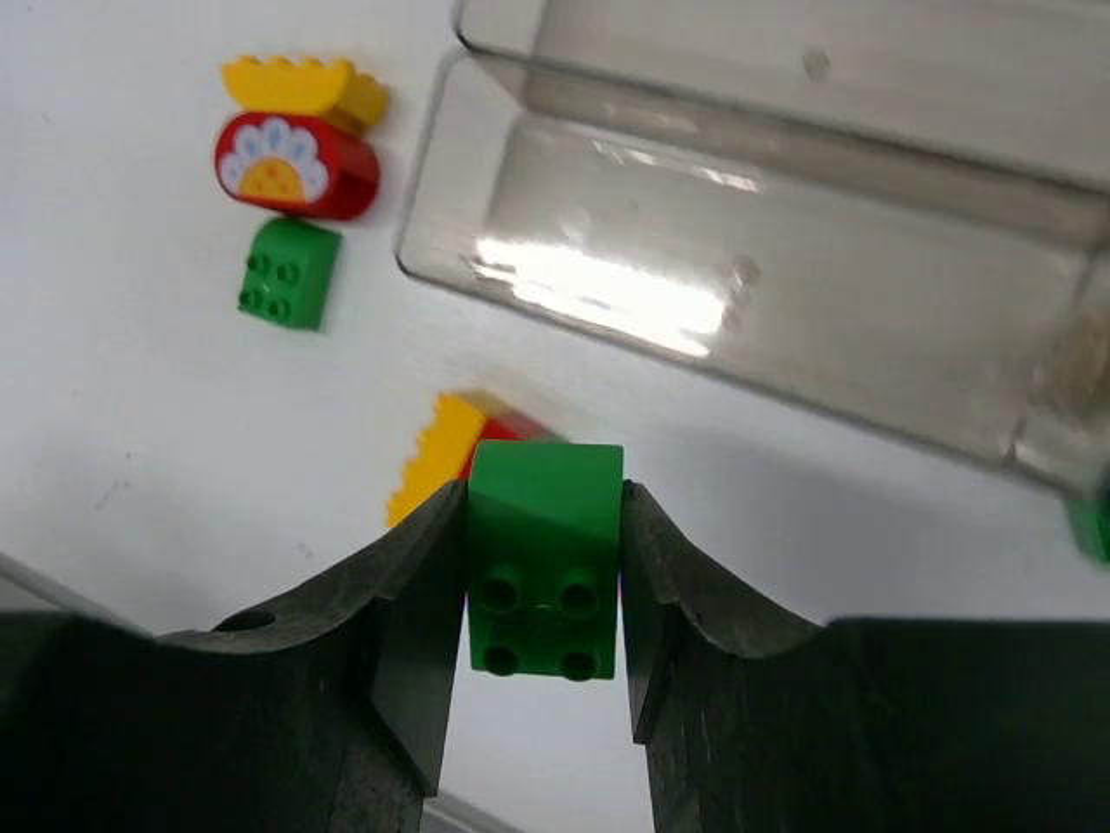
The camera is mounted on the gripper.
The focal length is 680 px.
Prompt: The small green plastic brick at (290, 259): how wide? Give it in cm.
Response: It's about 3.6 cm across.

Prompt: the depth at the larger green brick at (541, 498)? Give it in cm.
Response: The larger green brick at (541, 498) sits about 13.6 cm away.

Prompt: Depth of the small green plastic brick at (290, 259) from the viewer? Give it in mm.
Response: That's 298 mm.

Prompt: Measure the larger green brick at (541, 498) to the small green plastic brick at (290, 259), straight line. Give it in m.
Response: It comes to 0.217 m.

